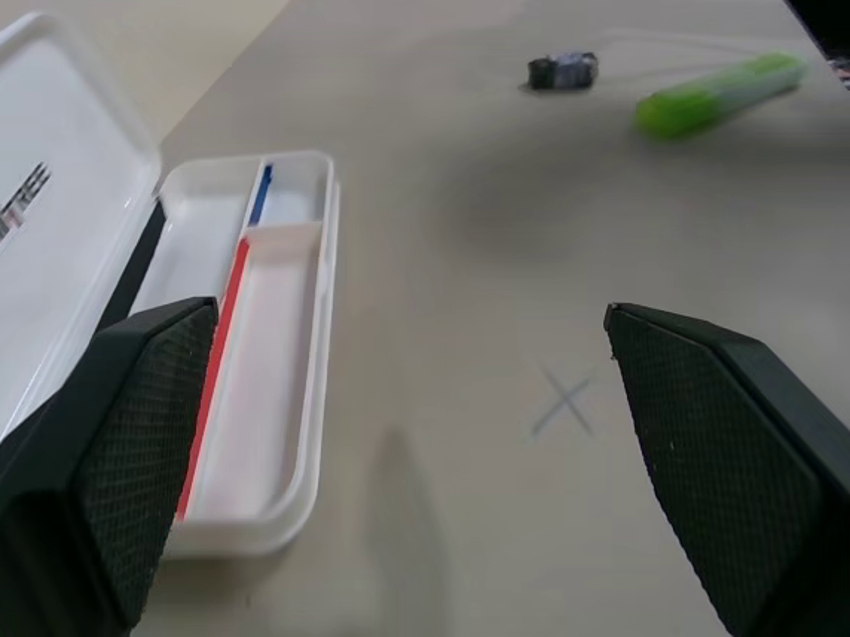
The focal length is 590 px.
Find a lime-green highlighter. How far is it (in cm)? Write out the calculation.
Pixel: (682, 109)
Endpoints: (714, 73), (729, 115)
Span in the image = √((729 − 714)² + (115 − 73)²) = 45 px
Physical span ≈ 2.6 cm
Distance = focal length × physical span ÷ span in the image = 590 × 2.6 ÷ 45 = 34.1 cm
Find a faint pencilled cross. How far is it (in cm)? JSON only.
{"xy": [568, 395], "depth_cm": 20.5}
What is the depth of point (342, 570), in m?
0.169
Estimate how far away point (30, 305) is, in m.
0.213
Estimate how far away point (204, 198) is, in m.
0.302
